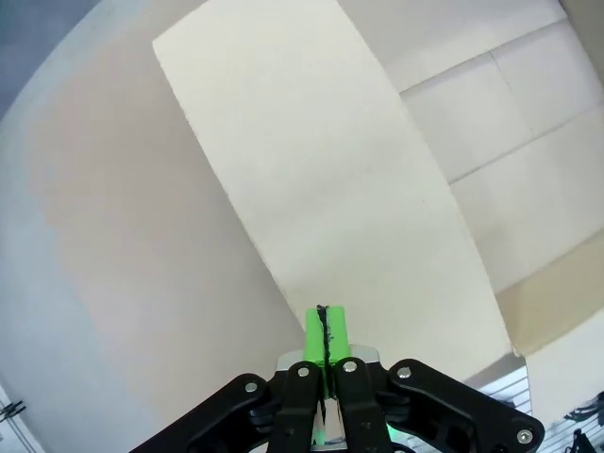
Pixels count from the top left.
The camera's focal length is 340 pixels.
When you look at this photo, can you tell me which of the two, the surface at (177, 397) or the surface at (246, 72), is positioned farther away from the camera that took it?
The surface at (177, 397)

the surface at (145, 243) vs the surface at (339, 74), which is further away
The surface at (145, 243)

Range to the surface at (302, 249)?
22.1 cm

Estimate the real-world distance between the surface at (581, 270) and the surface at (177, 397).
51.5 cm

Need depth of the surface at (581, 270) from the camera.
24.4 cm

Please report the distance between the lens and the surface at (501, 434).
6.6 cm

